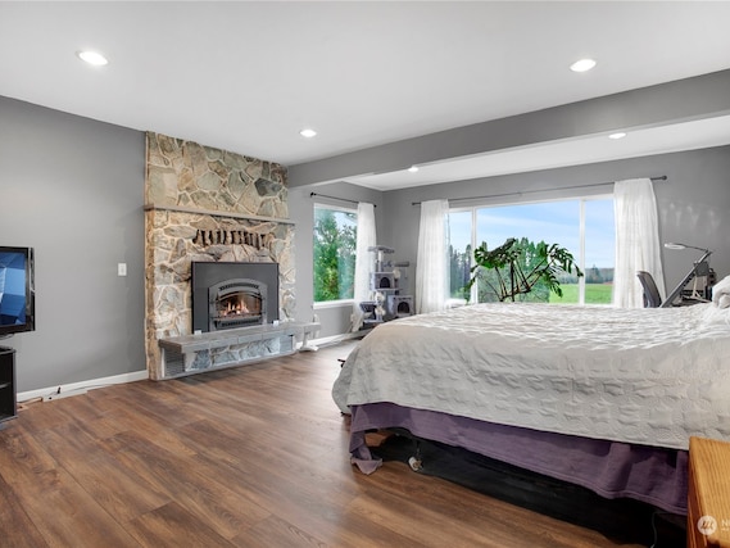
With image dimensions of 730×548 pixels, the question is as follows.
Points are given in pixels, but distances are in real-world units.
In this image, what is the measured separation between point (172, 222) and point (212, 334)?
127cm

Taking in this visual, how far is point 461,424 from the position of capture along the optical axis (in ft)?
6.62

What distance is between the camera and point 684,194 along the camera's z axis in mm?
4612

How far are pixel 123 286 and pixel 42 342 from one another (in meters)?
0.80

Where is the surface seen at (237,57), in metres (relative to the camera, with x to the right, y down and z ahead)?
(-0.83, -1.42, 2.67)

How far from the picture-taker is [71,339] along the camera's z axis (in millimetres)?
3781

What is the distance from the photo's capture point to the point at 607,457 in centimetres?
163

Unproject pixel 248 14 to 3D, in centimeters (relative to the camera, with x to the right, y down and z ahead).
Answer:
(-63, -142, 223)

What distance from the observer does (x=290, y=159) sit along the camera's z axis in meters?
5.22

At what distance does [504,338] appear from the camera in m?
1.97

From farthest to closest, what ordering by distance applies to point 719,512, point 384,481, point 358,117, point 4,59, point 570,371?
point 358,117, point 4,59, point 384,481, point 570,371, point 719,512

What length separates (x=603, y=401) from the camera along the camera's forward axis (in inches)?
63.4

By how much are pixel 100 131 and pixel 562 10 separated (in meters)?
4.02

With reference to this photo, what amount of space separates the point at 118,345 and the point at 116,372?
26 centimetres

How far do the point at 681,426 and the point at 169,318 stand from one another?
4.32 metres

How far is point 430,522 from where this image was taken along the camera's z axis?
5.73 feet

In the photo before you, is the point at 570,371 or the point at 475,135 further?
the point at 475,135

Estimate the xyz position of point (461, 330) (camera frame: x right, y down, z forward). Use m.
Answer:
(0.53, 0.31, 2.17)

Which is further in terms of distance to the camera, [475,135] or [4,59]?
[475,135]

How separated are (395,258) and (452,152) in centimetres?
346

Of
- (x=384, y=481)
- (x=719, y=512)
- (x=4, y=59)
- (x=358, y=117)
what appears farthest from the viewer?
(x=358, y=117)

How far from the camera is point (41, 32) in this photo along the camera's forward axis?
8.02ft

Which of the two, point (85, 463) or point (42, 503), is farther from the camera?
point (85, 463)
